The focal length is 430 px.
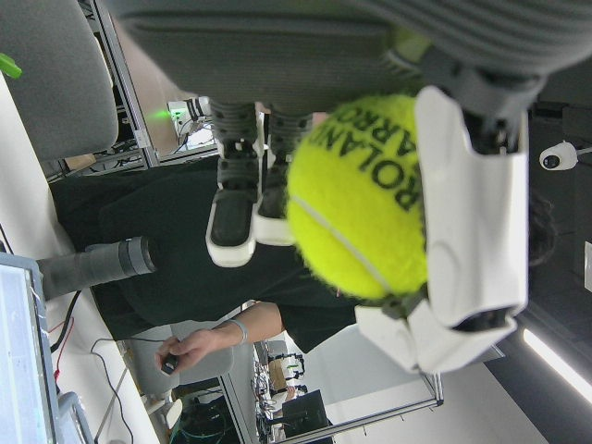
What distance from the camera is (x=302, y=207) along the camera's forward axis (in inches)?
4.75

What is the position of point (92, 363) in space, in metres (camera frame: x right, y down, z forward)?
(-0.444, 0.309, 0.923)

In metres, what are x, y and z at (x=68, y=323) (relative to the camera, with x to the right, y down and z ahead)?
(-0.451, 0.204, 0.843)

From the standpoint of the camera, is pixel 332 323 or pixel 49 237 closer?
pixel 49 237

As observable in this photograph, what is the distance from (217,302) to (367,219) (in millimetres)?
1005

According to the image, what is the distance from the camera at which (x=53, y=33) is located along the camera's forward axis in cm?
96.5

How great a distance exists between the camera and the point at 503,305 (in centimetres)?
7.8

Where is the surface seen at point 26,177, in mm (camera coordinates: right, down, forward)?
(-545, -87, 858)

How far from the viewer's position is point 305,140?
114 millimetres

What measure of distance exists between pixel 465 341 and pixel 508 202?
0.030 meters

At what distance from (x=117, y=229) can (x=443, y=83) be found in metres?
1.006

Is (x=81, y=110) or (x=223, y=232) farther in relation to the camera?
(x=81, y=110)

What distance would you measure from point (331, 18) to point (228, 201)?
4.50 inches

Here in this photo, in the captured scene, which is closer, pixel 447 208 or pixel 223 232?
pixel 447 208

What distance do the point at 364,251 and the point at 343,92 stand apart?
3.9cm

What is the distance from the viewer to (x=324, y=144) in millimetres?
104

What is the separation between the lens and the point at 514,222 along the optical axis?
0.249ft

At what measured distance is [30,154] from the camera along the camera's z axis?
89.6 centimetres

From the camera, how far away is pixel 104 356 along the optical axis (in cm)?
99.3

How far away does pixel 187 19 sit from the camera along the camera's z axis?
0.078 metres

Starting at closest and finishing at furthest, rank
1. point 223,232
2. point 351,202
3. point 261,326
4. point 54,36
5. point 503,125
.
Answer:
point 503,125 < point 351,202 < point 223,232 < point 54,36 < point 261,326

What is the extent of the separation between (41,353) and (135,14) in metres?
0.687

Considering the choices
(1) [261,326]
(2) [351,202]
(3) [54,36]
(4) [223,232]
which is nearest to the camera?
(2) [351,202]
